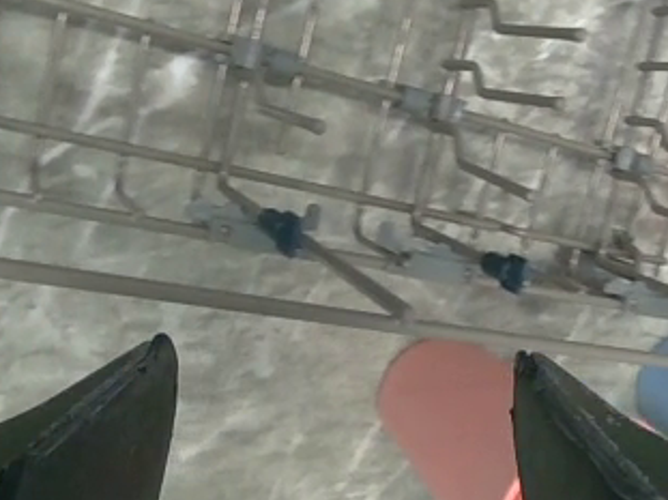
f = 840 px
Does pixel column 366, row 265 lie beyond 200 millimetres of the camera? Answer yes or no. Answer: Yes.
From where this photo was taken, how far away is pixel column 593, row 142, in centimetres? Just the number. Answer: 43.4
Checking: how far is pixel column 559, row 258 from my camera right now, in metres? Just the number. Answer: 0.445
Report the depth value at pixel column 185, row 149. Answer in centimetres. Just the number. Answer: 35.3
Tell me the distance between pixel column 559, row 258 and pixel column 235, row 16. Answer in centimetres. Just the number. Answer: 21.4
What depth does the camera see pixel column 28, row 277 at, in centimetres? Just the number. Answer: 19.1
